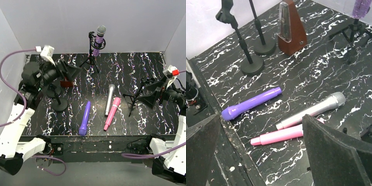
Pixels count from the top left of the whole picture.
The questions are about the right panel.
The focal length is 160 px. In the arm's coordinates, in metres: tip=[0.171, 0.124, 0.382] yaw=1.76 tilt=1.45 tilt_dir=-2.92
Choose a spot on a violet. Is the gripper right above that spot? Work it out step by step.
Violet: pixel (252, 103)
Where the gripper would land: (294, 172)
Offset right in the image ≈ -0.124 m
Offset up in the image ≈ 0.228 m
Image right, in the arm's axes = (cos(yaw), sin(yaw)) = (cos(1.76), sin(1.76)) = (-0.188, 0.982)
Image up, in the arm's axes = (-sin(yaw), cos(yaw)) = (-0.982, -0.188)
Move = offset right · image right + offset up · image up = -0.124 · (-0.188, 0.982) + 0.228 · (-0.982, -0.188) = (-0.201, -0.165) m
Goal = tip + move = (0.171, 0.124) + (-0.201, -0.165) = (-0.030, -0.041) m
Distance to move = √((-0.201)² + (-0.165)²) = 0.260 m
Lined up (within 0.02 m)? 0.260 ≥ 0.02, so no
